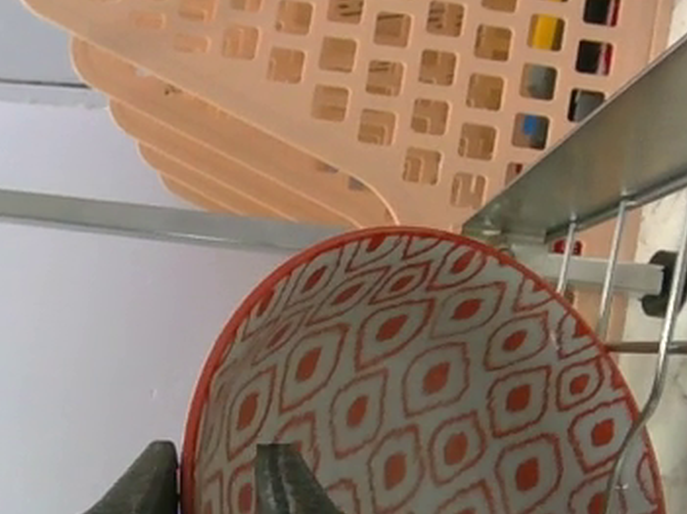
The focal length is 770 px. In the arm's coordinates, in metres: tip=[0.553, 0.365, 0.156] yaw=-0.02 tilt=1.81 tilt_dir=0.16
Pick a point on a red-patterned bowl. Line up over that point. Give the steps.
Red-patterned bowl: at (460, 415)
Spot straight below the gripper: (218, 455)
Error right in the image ≈ 0.030 m
Error up in the image ≈ 0.021 m
Image right, in the arm's axes = (cos(yaw), sin(yaw)) = (cos(-0.02), sin(-0.02)) = (1.000, -0.020)
Image up, in the arm's axes = (-sin(yaw), cos(yaw)) = (0.020, 1.000)
Move = error right · image right + error up · image up = 0.030 · (1.000, -0.020) + 0.021 · (0.020, 1.000) = (0.030, 0.020) m
Target = tip + move = (0.553, 0.365) + (0.030, 0.020) = (0.583, 0.385) m
Distance to move = √(0.030² + 0.020²) = 0.036 m
Lined up already (within 0.02 m)? 0.036 ≥ 0.02, so no
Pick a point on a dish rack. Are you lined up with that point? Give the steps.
Dish rack: at (609, 171)
Spot straight below the gripper: (218, 455)
Error right in the image ≈ 0.082 m
Error up in the image ≈ -0.011 m (measured parallel to the ground, though from here the point appears above the landing spot)
Image right, in the arm's axes = (cos(yaw), sin(yaw)) = (cos(-0.02), sin(-0.02)) = (1.000, -0.020)
Image up, in the arm's axes = (-sin(yaw), cos(yaw)) = (0.020, 1.000)
Move = error right · image right + error up · image up = 0.082 · (1.000, -0.020) + (-0.011) · (0.020, 1.000) = (0.082, -0.013) m
Target = tip + move = (0.553, 0.365) + (0.082, -0.013) = (0.635, 0.352) m
Distance to move = √(0.082² + (-0.013)²) = 0.083 m
Lined up (within 0.02 m)? 0.083 ≥ 0.02, so no
